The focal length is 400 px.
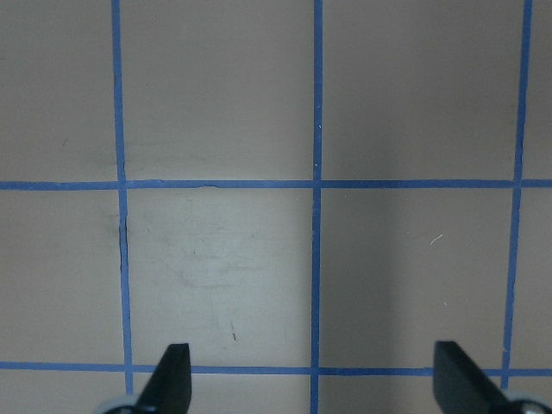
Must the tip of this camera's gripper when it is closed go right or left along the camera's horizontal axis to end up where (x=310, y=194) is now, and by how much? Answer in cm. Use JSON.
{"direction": "right", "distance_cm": 2.5}

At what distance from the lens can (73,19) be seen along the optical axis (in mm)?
474

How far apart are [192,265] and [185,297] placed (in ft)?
0.143

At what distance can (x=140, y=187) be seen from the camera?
0.491m

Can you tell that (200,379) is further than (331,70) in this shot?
Yes

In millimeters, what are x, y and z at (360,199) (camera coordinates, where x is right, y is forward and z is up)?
(99, 485, 8)

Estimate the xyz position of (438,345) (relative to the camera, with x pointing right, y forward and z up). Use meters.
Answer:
(0.057, 0.142, -0.050)

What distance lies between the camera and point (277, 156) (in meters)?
0.483

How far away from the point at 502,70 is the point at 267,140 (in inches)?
11.30

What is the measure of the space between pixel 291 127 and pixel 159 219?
7.80 inches

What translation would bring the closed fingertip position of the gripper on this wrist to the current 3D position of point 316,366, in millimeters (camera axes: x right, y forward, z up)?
(35, 346, -146)

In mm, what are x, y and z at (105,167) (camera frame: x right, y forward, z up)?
(-214, 490, 47)

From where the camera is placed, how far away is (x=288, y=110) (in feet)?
1.566

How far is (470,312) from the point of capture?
0.494 m

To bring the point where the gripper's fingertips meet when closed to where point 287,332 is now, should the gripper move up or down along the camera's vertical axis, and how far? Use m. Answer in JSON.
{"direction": "down", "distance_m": 0.101}

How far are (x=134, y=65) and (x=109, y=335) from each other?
339 millimetres

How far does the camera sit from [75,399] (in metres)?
0.520

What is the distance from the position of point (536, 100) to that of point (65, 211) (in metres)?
0.585

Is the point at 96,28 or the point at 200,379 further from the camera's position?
the point at 200,379

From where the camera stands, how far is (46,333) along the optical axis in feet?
1.682

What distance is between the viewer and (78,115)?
0.485 m

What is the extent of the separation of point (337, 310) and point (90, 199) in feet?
1.106

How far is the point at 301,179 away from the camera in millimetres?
485

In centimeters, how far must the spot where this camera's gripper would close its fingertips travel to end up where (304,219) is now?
33.2
